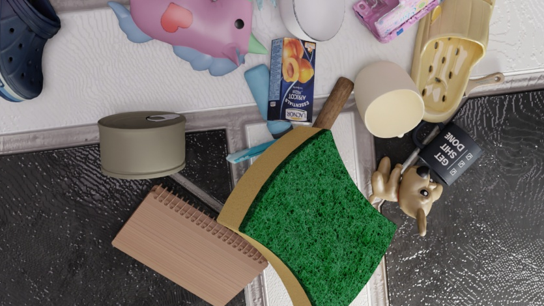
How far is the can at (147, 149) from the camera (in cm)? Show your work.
Endpoints: (99, 145), (185, 145)
Physical size ≈ 12.9 cm
Size in the image = 185 - 99 = 86 px
Focal length ≈ 600 px
Distance = focal length × physical size / size in the image = 600 × 12.9 / 86 = 90.0 cm
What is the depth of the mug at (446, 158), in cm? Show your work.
Endpoints: (431, 173), (469, 135)
Physical size ≈ 8.8 cm
Size in the image = √((469 - 431)² + (173 - 135)²) = 54 px
Distance = focal length × physical size / size in the image = 600 × 8.8 / 54 = 97.8 cm
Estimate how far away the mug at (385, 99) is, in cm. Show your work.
Endpoints: (388, 60), (388, 138)
Physical size ≈ 12.2 cm
Size in the image = 138 - 60 = 78 px
Distance = focal length × physical size / size in the image = 600 × 12.2 / 78 = 93.8 cm
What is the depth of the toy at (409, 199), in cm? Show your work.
Endpoints: (372, 173), (438, 199)
Physical size ≈ 11.5 cm
Size in the image = √((438 - 372)² + (199 - 173)²) = 71 px
Distance = focal length × physical size / size in the image = 600 × 11.5 / 71 = 97.2 cm
